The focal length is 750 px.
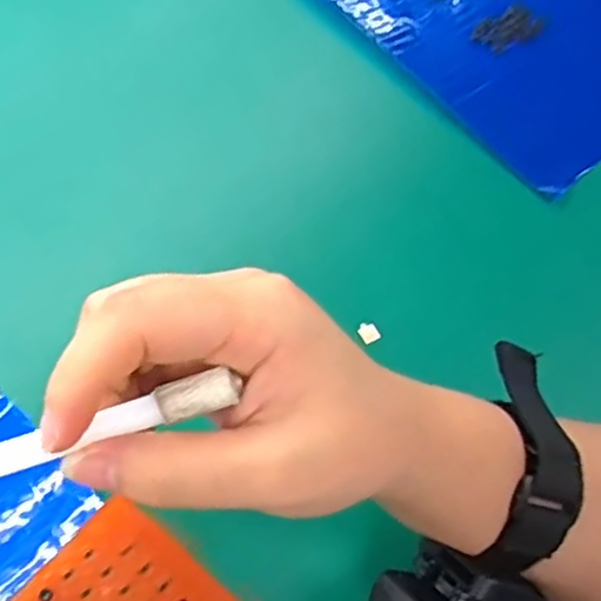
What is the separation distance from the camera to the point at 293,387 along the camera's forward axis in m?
0.20

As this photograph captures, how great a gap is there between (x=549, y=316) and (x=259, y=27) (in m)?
0.24

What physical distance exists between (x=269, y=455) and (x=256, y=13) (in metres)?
0.35

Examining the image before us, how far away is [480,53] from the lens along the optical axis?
0.46 meters

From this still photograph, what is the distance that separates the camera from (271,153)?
0.43 meters

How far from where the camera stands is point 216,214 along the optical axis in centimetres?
41.7

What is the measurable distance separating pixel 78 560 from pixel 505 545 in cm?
14.3

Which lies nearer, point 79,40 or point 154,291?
point 154,291

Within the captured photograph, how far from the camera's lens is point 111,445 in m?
0.18

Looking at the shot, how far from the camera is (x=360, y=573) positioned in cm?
30.5

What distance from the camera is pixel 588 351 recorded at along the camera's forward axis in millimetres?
397

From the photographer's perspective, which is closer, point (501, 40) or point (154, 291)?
point (154, 291)

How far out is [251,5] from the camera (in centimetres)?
47.3

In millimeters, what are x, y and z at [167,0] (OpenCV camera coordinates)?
(-82, -181, 473)

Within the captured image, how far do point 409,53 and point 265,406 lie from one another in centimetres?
31.2

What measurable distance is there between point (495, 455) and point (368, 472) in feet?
0.21

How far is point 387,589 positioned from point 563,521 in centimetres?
6.5

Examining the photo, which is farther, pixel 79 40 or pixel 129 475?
pixel 79 40

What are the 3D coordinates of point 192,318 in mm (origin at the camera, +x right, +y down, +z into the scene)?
(-27, 5, 183)

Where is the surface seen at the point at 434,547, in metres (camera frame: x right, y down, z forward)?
(0.048, 0.089, 0.267)

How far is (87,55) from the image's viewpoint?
0.44 meters
